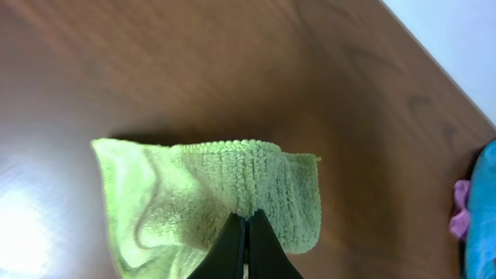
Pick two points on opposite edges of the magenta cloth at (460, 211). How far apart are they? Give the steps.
True size ≈ 9.5 cm
Edges: (457, 237), (465, 180)
Size in the image = √((465 − 457)² + (237 − 180)²) = 58 px
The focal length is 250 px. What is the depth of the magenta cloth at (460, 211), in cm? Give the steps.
Depth = focal length × true size ÷ size in the image = 250 × 9.5 ÷ 58 = 40.9 cm
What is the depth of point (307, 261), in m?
0.33
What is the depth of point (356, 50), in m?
0.37
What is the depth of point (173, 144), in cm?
28.3
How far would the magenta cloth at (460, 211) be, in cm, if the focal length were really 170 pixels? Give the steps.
Depth = focal length × true size ÷ size in the image = 170 × 9.5 ÷ 58 = 27.8 cm
